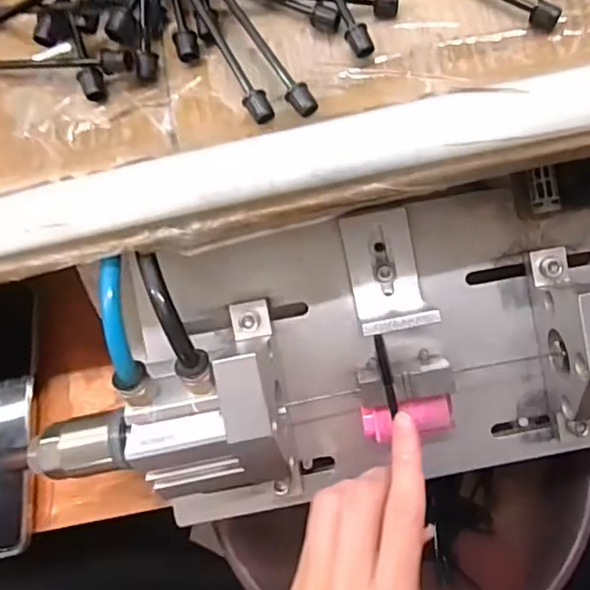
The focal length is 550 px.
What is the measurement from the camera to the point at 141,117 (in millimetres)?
255

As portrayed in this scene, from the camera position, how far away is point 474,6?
23.2 cm

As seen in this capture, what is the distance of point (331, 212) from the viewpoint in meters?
0.237

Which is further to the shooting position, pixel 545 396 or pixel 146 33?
pixel 545 396

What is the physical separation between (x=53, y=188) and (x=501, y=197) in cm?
22.4

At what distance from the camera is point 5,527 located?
0.351m

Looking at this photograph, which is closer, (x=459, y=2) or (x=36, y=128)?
(x=459, y=2)

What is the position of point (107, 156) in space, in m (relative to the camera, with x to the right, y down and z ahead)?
(-0.080, -0.063, 0.254)

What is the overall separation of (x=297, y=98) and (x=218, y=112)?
0.137ft

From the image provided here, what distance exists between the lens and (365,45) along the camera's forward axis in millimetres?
230

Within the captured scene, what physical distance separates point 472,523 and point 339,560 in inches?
15.19

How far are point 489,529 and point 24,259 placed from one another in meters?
0.505

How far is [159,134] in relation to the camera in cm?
25.3

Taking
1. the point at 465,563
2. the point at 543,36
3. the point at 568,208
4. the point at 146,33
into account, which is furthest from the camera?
the point at 465,563

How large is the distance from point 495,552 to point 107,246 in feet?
1.589

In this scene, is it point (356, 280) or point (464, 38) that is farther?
point (356, 280)

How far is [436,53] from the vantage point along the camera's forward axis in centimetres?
23.2

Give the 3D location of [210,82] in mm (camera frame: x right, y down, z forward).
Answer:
(-36, -98, 251)

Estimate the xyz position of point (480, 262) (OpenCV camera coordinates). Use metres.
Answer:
(0.108, -0.020, 0.300)

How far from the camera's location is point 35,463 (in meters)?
0.288

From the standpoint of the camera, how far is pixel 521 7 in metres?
0.228

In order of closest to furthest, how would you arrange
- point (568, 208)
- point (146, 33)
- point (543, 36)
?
point (543, 36), point (146, 33), point (568, 208)

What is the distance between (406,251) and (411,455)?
0.110 metres
